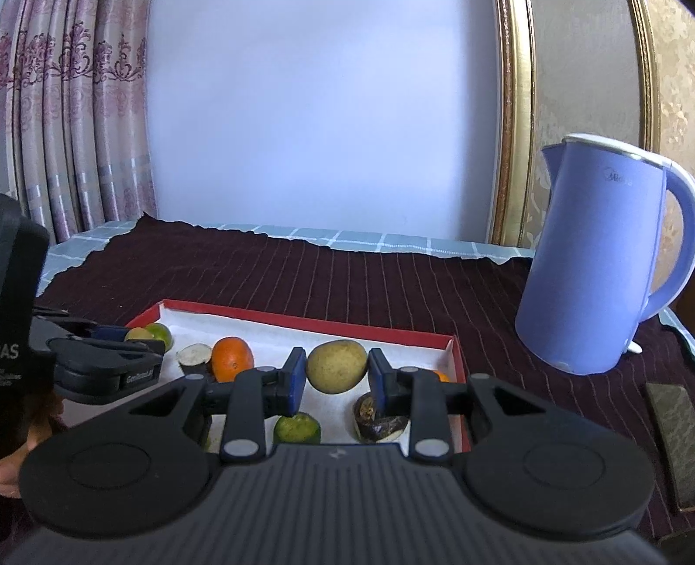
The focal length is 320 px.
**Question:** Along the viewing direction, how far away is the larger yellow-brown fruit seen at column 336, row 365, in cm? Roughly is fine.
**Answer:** Approximately 13 cm.

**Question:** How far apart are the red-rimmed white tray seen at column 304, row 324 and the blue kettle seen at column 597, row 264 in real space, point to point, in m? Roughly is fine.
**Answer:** About 0.28 m.

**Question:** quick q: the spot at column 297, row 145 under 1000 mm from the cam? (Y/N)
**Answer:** Y.

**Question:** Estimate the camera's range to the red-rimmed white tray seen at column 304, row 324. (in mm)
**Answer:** The depth is 301 mm.

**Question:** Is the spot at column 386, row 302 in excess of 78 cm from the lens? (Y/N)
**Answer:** N.

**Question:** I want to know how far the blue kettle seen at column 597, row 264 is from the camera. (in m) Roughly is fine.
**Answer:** Maybe 0.23 m.

